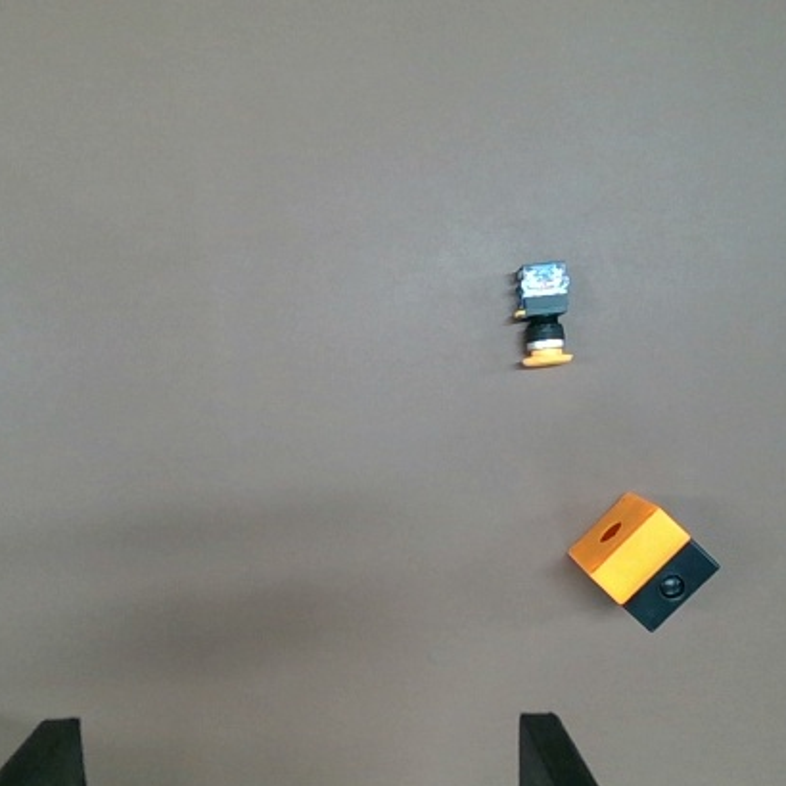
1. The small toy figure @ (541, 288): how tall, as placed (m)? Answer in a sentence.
As it sits, the small toy figure @ (541, 288) is 0.026m tall.
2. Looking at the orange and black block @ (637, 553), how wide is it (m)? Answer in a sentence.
The orange and black block @ (637, 553) is roughly 0.090m across.
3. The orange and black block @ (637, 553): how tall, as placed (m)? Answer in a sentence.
As it sits, the orange and black block @ (637, 553) is 0.072m tall.
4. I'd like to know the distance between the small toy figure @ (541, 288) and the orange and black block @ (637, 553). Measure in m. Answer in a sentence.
A straight line from the small toy figure @ (541, 288) to the orange and black block @ (637, 553) would be 0.212m long.
